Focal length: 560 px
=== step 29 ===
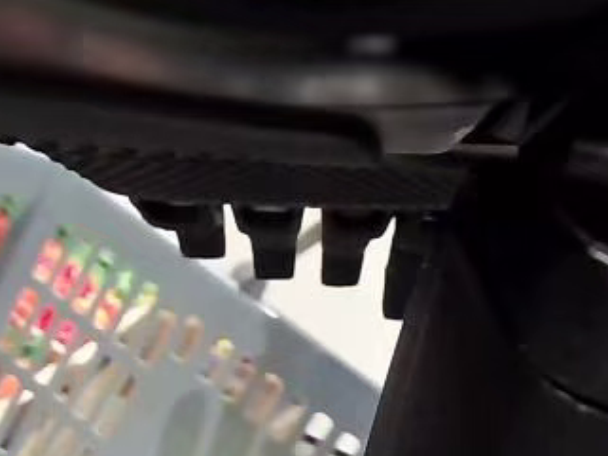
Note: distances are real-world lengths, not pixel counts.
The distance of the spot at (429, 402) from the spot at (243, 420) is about 19.4 centimeters.
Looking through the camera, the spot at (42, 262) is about 28.1 centimeters away.
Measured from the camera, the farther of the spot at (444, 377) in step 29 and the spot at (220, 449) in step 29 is the spot at (220, 449) in step 29.
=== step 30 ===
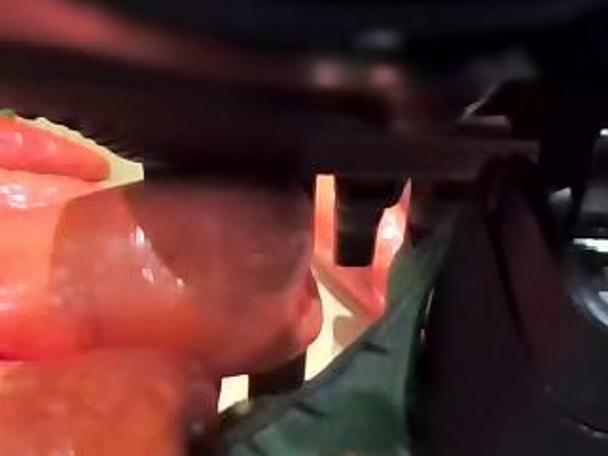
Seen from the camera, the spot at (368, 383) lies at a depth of 7.2 centimeters.
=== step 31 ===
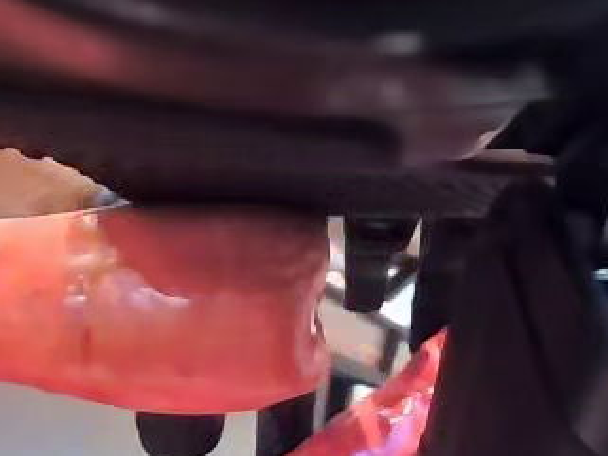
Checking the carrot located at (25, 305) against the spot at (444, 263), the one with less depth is the carrot located at (25, 305).
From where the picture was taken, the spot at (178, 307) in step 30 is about 7.8 centimeters away.
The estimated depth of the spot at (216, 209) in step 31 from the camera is 8.8 centimeters.
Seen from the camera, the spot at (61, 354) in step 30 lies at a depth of 8.0 centimeters.
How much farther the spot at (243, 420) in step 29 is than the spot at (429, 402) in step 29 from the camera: 17.8 centimeters.
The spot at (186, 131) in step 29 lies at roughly 5.9 centimeters from the camera.
